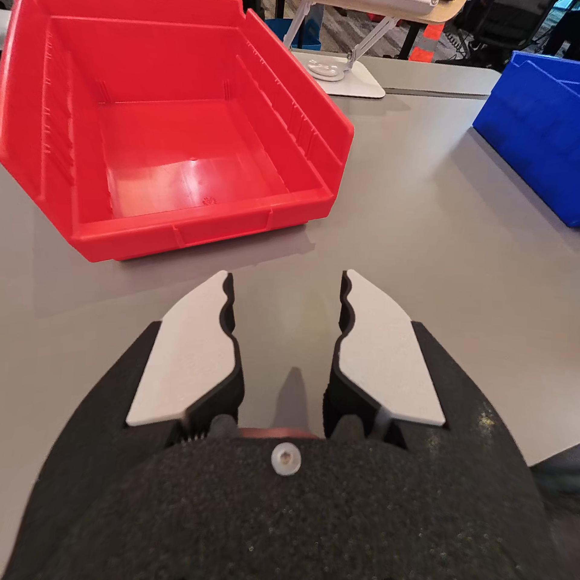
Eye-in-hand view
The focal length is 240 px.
Assess if the empty red bin @ (x=201, y=232) is at a larger distance from the camera than the point at (x=186, y=381). Answer yes or no.
Answer:
yes
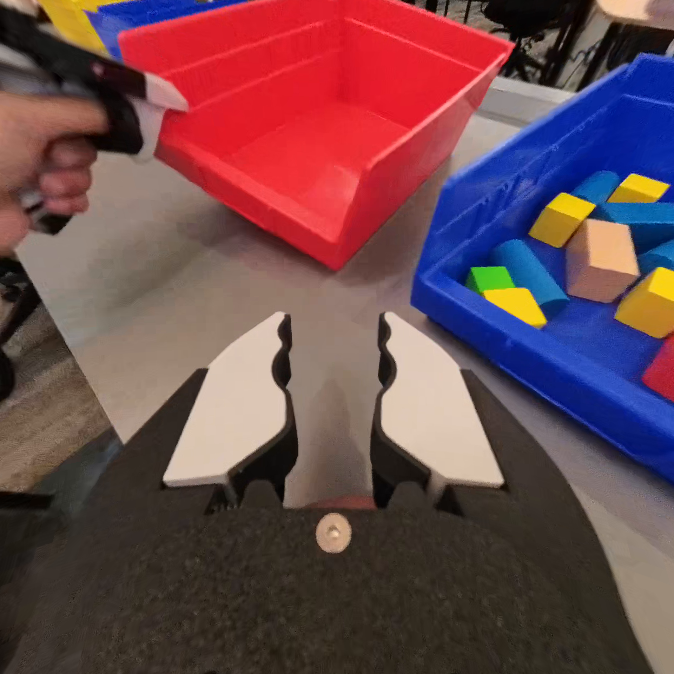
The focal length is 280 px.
Assess if the blue bin @ (x=510, y=204) is at a larger distance from the camera than the red bin @ (x=310, y=146). Answer yes or no.
Answer:
no
